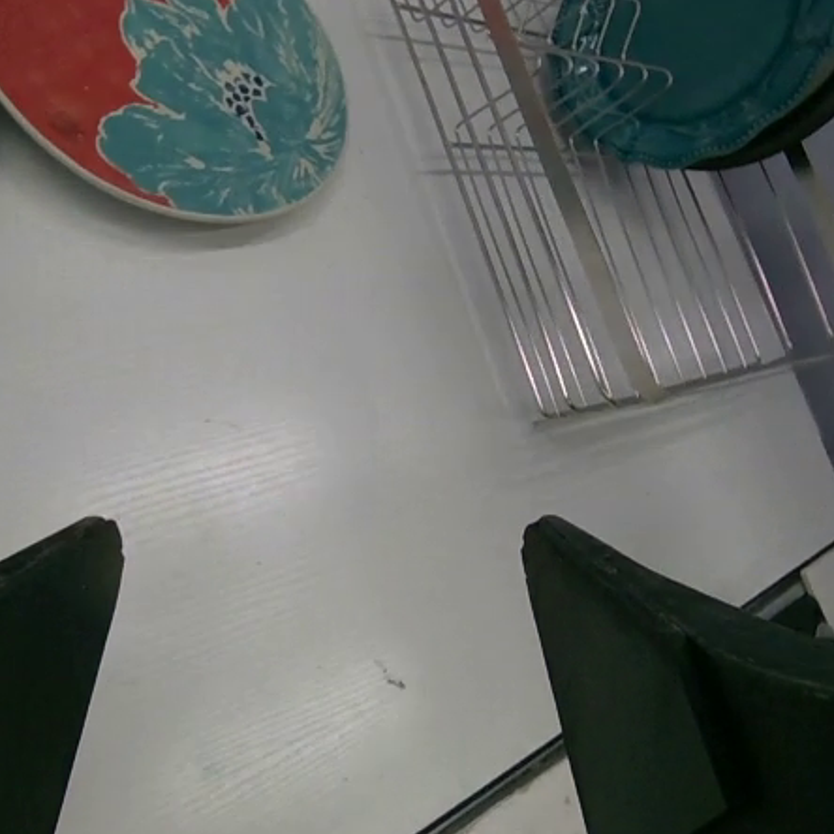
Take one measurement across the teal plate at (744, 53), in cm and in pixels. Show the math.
Real size ~ 19.3 cm
Edges: (547, 78), (818, 78)
Size in pixels = 818 - 547 = 271 px
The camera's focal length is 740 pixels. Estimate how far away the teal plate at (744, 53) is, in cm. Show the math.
Depth = focal length * real size / size in pixels = 740 * 19.3 / 271 = 52.7 cm
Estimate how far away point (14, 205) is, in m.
0.34
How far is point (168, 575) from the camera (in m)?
0.34
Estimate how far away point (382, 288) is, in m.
0.45
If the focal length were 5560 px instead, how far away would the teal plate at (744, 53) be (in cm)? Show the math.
Depth = focal length * real size / size in pixels = 5560 * 19.3 / 271 = 396.0 cm
